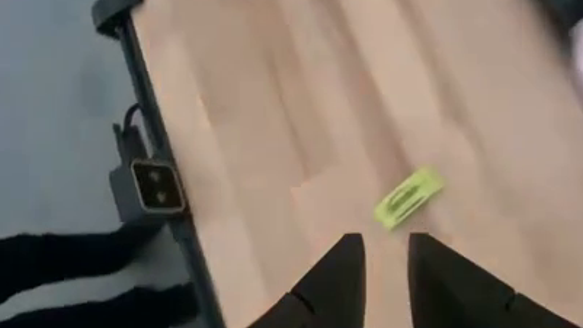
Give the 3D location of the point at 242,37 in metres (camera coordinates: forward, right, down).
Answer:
(0.398, -0.040, -0.105)

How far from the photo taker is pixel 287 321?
0.07 m

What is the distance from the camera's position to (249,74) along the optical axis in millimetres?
391

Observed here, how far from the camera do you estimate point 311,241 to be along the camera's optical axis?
0.35 meters

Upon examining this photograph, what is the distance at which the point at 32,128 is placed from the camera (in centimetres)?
171.1

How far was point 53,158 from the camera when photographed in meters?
1.65

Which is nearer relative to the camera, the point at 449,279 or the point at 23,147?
the point at 449,279

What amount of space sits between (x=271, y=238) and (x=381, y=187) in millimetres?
96

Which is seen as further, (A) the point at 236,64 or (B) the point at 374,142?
(A) the point at 236,64

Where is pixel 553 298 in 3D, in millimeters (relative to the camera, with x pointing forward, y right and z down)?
(270, 160, 82)

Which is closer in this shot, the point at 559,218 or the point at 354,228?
the point at 559,218

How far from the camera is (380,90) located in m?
0.34

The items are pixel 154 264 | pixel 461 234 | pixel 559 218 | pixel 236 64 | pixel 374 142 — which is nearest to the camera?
pixel 559 218

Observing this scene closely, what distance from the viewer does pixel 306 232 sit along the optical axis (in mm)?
353

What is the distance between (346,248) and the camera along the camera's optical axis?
0.306ft

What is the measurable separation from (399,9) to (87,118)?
145.6 cm

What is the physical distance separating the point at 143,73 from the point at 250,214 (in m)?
0.17

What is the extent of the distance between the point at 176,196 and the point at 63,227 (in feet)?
4.51

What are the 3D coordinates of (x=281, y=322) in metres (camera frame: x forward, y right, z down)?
(0.064, -0.001, 0.022)

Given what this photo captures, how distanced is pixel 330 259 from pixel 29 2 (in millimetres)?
2054

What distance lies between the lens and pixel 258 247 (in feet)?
1.21

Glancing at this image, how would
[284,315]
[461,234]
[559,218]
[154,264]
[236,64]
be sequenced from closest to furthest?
[284,315] < [559,218] < [461,234] < [236,64] < [154,264]

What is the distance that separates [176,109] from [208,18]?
0.275ft
